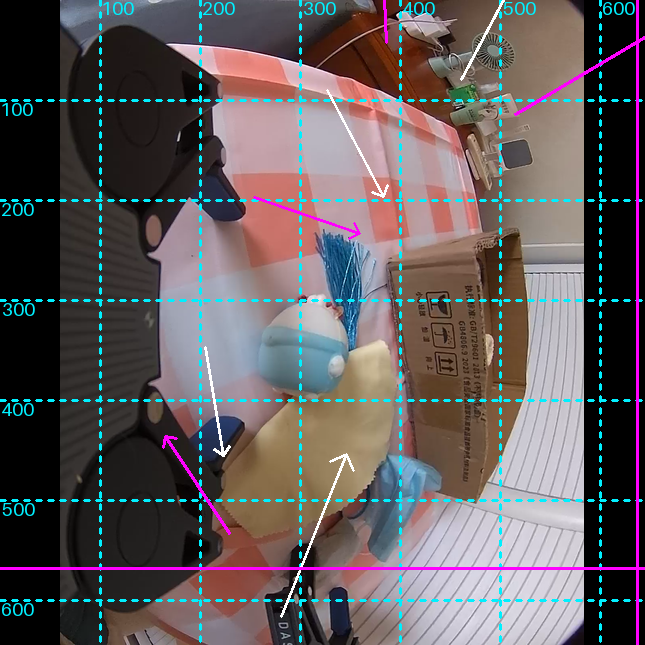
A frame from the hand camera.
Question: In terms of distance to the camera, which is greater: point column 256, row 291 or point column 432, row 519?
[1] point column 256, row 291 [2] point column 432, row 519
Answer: 2

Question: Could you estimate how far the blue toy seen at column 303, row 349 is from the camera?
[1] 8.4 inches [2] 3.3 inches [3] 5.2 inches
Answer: 3

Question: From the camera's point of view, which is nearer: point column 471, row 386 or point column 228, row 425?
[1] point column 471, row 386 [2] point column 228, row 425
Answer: 2

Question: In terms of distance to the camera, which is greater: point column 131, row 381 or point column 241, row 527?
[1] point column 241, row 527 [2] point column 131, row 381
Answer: 1

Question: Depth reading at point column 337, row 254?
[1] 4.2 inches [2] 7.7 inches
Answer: 2

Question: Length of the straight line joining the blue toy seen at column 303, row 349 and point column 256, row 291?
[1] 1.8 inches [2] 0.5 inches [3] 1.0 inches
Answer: 1

